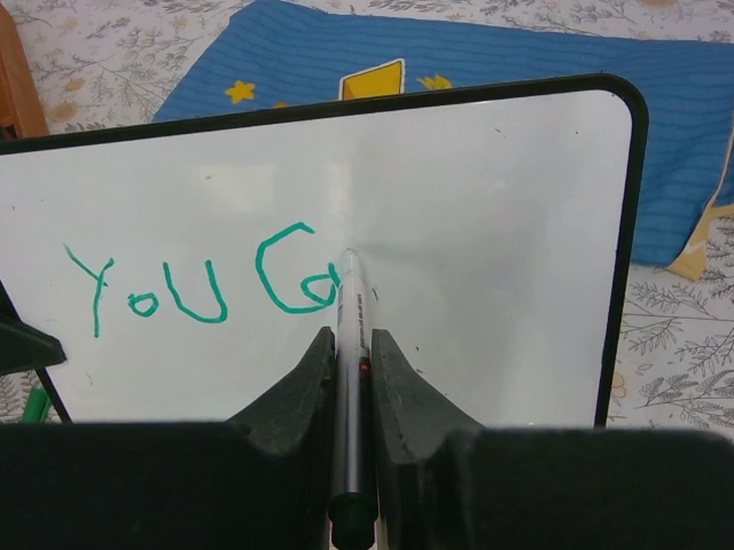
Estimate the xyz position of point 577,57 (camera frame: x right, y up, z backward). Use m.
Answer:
(0.183, 0.190, -0.435)

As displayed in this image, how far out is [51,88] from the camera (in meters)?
0.517

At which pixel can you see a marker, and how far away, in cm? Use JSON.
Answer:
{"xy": [348, 311], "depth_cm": 16.7}

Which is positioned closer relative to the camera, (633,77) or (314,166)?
(314,166)

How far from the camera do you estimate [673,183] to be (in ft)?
1.135

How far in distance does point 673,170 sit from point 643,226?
4.7 centimetres

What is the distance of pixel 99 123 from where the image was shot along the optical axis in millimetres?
486

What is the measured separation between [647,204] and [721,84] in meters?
0.115

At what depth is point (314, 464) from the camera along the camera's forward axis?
2.81 inches

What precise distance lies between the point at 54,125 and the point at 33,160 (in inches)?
13.66

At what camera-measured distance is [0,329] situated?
241 mm

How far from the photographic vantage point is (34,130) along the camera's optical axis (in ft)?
1.483

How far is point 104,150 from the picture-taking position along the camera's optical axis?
0.669 feet

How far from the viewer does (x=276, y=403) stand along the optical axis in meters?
0.088

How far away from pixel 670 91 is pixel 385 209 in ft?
0.988

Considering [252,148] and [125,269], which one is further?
[125,269]

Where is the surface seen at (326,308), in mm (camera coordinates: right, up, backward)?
(-20, -16, -239)

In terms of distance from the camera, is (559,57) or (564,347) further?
(559,57)
